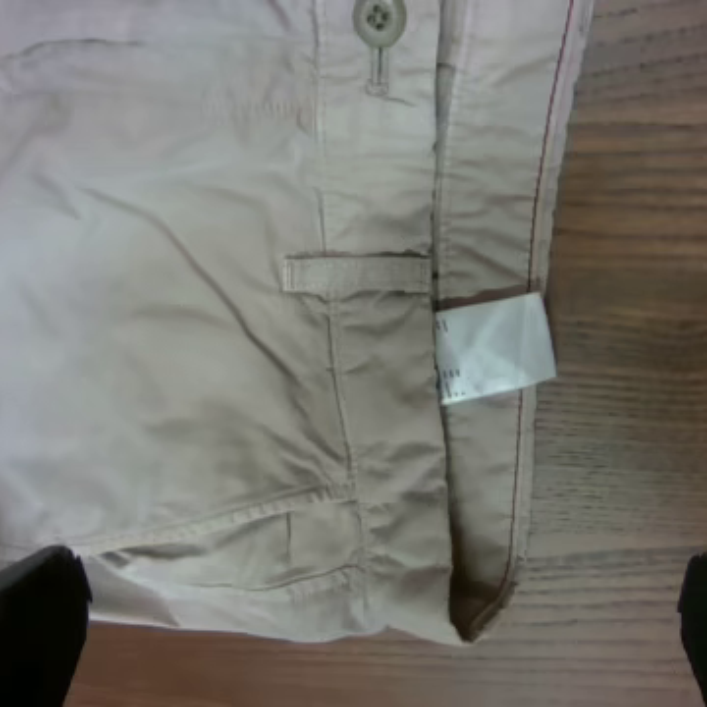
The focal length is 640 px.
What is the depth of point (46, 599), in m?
0.08
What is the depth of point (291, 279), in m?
0.26
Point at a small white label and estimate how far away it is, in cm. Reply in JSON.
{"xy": [495, 352], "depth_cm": 24.5}
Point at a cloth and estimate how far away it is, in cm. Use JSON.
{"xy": [124, 236], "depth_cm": 26.4}
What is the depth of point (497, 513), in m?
0.26
